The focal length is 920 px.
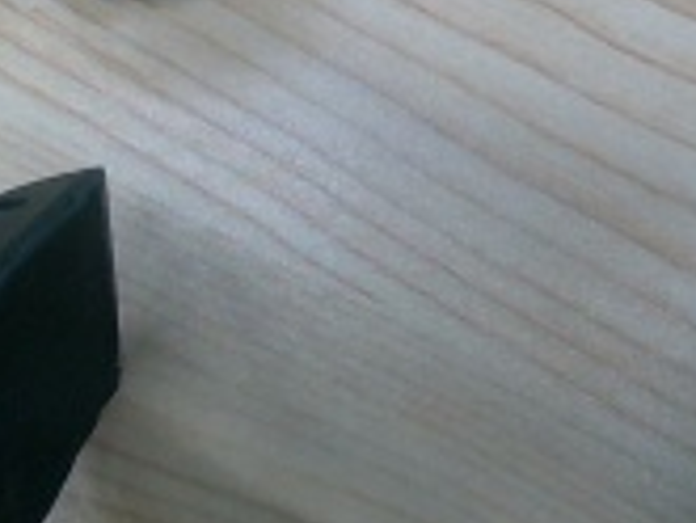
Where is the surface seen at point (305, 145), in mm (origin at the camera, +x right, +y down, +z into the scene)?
(-5, -14, 114)

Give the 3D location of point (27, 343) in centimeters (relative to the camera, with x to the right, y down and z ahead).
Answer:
(-2.5, 0.6, 7.4)

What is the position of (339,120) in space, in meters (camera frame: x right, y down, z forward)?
(-0.001, -0.018, 0.115)

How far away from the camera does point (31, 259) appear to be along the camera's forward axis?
0.07 metres

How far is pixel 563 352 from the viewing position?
0.334 ft

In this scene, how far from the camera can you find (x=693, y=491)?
0.313 ft

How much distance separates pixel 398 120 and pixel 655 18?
38 millimetres

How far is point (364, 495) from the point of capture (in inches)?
3.82

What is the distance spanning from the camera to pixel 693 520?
94 millimetres

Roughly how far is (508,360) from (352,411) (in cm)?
1.8

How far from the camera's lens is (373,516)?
9.6cm

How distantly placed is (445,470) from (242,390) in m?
0.02

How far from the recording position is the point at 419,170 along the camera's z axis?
4.40 inches

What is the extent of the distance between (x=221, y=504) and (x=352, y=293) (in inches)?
1.05

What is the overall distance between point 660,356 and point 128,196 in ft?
0.21

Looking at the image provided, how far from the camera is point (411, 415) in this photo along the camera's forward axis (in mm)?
100

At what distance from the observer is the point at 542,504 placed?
0.10 meters
